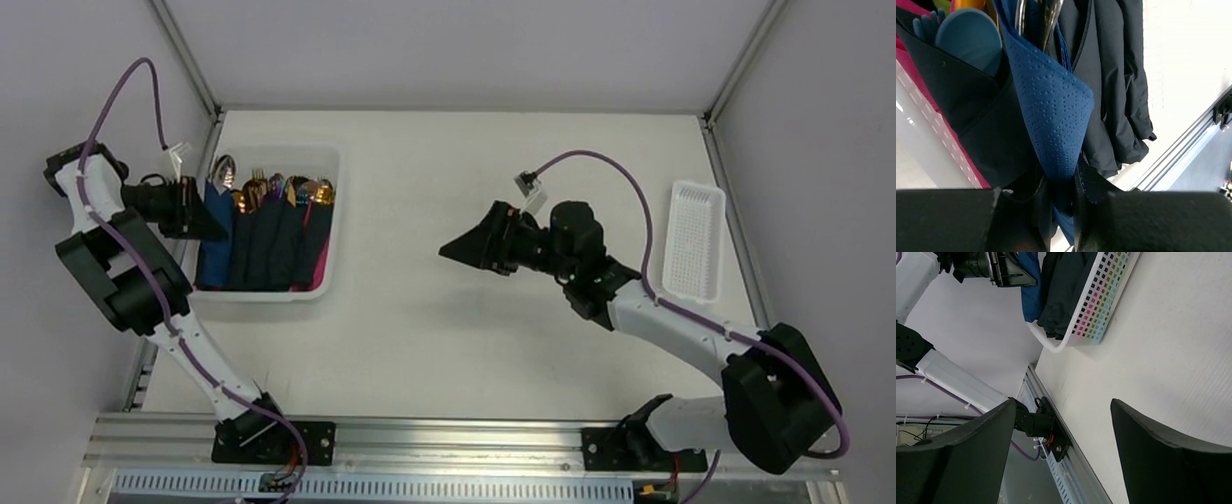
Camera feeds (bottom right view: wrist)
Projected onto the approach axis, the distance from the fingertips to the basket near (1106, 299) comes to 271 mm.
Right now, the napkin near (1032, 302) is 408 mm from the gripper tips.
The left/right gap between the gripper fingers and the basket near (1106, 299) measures 77 mm to the right.
